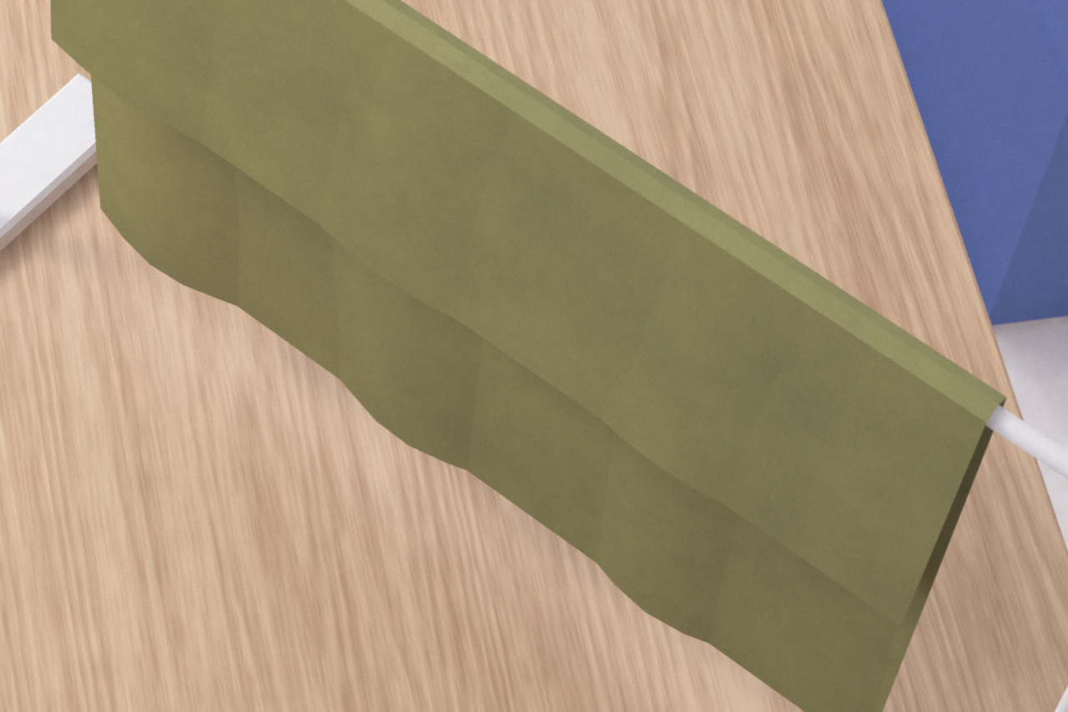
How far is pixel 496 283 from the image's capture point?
38.88 inches

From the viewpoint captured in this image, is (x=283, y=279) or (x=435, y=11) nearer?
(x=283, y=279)

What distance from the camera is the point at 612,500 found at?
1.070m

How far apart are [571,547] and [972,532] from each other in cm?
15.0

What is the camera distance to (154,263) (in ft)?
3.795

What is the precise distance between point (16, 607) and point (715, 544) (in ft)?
0.856

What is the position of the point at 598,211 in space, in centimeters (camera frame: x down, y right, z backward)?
(-4.2, 1.9, -92.9)

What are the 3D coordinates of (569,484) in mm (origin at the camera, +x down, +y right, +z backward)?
(43, 12, -1083)

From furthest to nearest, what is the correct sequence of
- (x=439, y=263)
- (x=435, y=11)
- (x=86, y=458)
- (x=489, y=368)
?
1. (x=435, y=11)
2. (x=86, y=458)
3. (x=489, y=368)
4. (x=439, y=263)

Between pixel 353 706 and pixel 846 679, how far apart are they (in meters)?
0.183

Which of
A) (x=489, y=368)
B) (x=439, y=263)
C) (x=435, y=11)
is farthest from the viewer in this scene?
(x=435, y=11)

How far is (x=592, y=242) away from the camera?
94.1 centimetres

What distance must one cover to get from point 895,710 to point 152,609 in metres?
0.267

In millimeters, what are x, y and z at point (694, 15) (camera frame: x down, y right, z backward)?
(-140, 66, -1316)

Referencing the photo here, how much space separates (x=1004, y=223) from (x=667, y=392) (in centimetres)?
110.5

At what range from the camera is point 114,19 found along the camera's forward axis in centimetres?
102.4

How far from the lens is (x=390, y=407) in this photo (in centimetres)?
111.8

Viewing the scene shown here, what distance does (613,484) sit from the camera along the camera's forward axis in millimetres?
1062

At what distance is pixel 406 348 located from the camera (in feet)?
3.549

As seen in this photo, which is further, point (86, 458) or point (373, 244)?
point (86, 458)

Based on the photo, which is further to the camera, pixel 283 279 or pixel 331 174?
pixel 283 279

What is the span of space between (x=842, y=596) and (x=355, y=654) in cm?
20.5

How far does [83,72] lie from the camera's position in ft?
4.167
